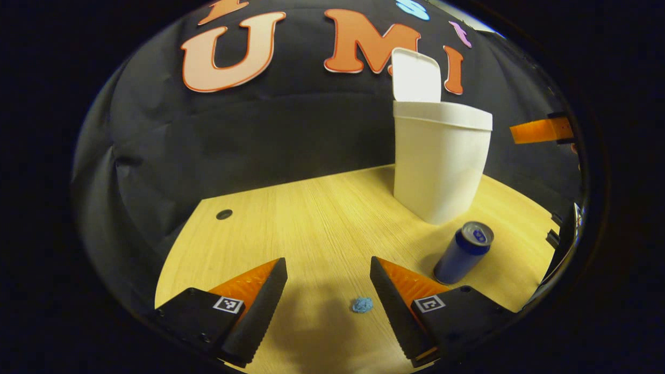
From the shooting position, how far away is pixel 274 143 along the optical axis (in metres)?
0.479

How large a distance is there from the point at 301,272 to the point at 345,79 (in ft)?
1.788

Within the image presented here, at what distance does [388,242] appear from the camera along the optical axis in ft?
0.954

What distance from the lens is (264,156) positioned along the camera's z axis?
493 mm

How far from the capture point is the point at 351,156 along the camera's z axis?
1.911 feet

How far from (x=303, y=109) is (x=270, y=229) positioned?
37.8 cm

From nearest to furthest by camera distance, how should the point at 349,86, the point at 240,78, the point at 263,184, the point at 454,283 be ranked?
the point at 454,283
the point at 240,78
the point at 349,86
the point at 263,184

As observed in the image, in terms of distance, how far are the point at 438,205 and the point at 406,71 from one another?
1.463ft

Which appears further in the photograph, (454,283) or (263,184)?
(263,184)

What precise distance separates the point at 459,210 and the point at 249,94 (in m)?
0.624

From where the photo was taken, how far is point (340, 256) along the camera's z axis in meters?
0.272

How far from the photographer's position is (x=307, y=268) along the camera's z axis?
0.250 m

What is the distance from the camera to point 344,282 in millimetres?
221

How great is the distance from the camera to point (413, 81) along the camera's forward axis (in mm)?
397

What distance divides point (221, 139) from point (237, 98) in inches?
5.76

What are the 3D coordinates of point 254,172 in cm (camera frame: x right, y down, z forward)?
(-25.3, -5.3, 51.3)

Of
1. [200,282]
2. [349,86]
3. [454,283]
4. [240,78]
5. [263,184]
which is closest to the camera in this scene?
[454,283]

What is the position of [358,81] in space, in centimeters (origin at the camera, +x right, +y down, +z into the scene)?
(7.8, -35.2, 41.6)

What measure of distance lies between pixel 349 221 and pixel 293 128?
335 millimetres

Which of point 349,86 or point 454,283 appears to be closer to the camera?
point 454,283

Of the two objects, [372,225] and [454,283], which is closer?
[454,283]

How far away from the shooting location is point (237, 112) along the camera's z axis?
38.5 centimetres

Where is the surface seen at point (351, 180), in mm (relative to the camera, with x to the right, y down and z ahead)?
(61, -25, 552)
